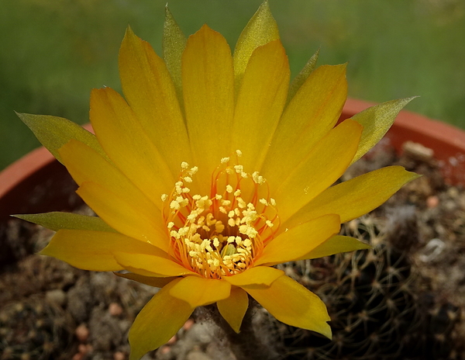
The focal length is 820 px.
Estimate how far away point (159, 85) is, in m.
0.11
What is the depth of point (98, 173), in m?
0.11
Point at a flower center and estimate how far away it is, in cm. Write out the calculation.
Position in the image: (219, 220)
Endpoints: (174, 257), (264, 180)
Size in the image = √((264 − 174)² + (257 − 180)²) = 118 px
Actual size ≈ 1.7 cm
Distance = focal length × actual size / size in the image = 820 × 1.7 / 118 = 11.8 cm
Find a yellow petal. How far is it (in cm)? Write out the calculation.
Position in the image: (208, 98)
Endpoints: (205, 25), (208, 189)
Size in the image = √((208 − 205)² + (189 − 25)²) = 164 px
Actual size ≈ 2.3 cm
Distance = focal length × actual size / size in the image = 820 × 2.3 / 164 = 11.5 cm
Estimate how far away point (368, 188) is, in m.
0.10
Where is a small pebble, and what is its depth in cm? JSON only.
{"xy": [418, 151], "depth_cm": 17.2}
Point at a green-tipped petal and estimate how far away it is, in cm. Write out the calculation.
Position in the image: (154, 98)
Endpoints: (126, 30), (177, 173)
Size in the image = √((177 − 126)² + (173 − 30)²) = 152 px
Actual size ≈ 2.0 cm
Distance = focal length × actual size / size in the image = 820 × 2.0 / 152 = 10.8 cm
